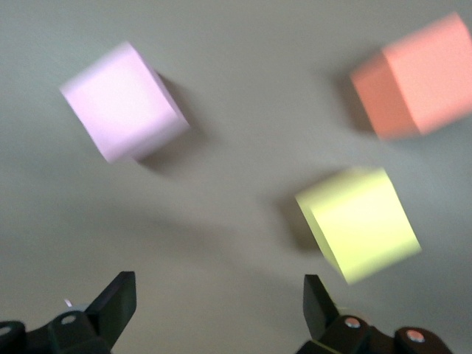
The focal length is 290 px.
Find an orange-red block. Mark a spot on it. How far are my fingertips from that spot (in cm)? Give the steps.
Where the fingertips would meet: pixel (220, 288), depth ≈ 16.4 cm
Orange-red block: pixel (417, 77), depth ≈ 20.6 cm
Ahead = object depth − fingertip depth = 20.6 − 16.4 = 4.2 cm
Right of the fingertips ≈ 14.1 cm
Down from the fingertips ≈ -13.7 cm
Distance = √(ahead² + right² + down²) = √(4.2² + 14.1² + (-13.7)²) = 20.1 cm
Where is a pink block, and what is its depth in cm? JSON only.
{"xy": [122, 102], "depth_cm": 20.7}
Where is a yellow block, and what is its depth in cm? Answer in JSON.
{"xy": [359, 223], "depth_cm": 21.2}
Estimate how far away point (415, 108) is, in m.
0.209
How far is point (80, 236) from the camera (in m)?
0.277
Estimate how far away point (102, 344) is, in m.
0.084
